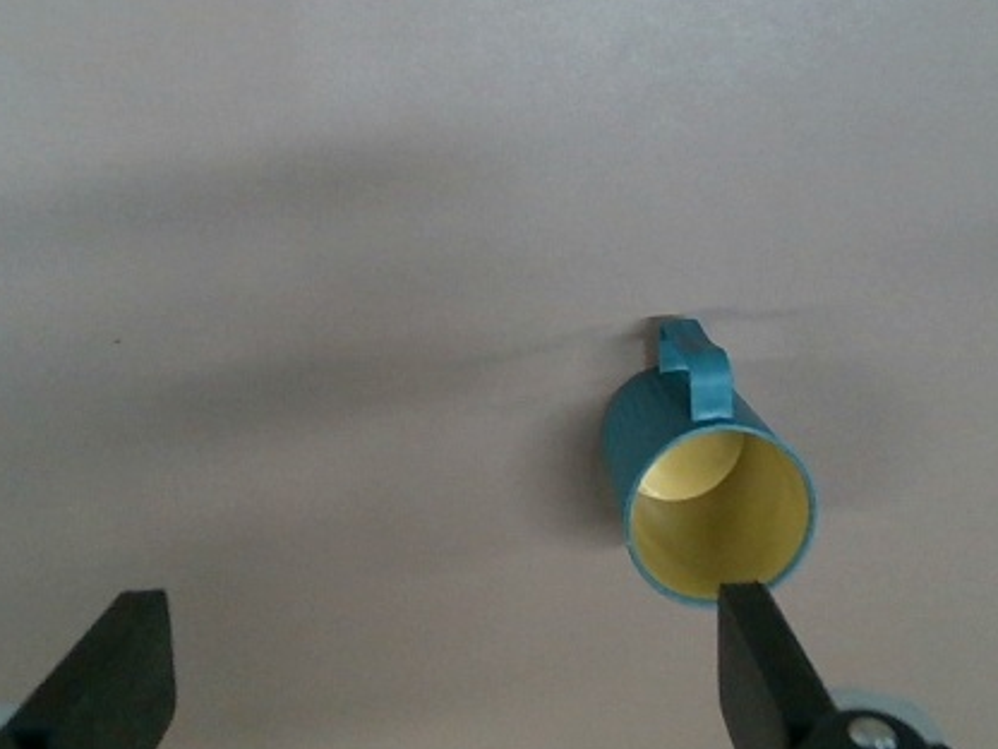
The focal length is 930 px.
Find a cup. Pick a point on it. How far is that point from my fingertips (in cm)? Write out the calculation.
Where the fingertips would meet: at (450, 599), depth ≈ 16.4 cm
Cup: at (711, 493), depth ≈ 47.5 cm
Ahead = object depth - fingertip depth = 47.5 - 16.4 = 31.1 cm
Right of the fingertips ≈ 11.3 cm
Down from the fingertips ≈ 5.9 cm
Distance = sqrt(ahead^2 + right^2 + down^2) = sqrt(31.1^2 + 11.3^2 + 5.9^2) = 33.6 cm
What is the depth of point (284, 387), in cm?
46.9
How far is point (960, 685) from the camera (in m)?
0.512
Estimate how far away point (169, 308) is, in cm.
46.0
